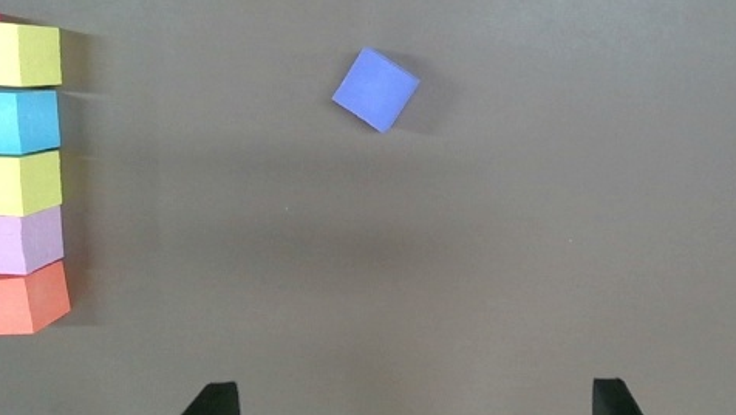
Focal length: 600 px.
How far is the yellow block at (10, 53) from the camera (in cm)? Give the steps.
Physical size: about 5.9 cm
Edges: (10, 24), (10, 85)
Apparent size = 85 - 24 = 61 px
Depth = focal length * physical size / apparent size = 600 * 5.9 / 61 = 58.0 cm
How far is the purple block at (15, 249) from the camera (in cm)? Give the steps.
Physical size: about 6.0 cm
Edges: (13, 218), (18, 275)
Apparent size = sqrt((18 - 13)^2 + (275 - 218)^2) = 57 px
Depth = focal length * physical size / apparent size = 600 * 6.0 / 57 = 63.2 cm
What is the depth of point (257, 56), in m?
0.626
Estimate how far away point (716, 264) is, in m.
0.654
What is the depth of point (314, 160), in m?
0.645
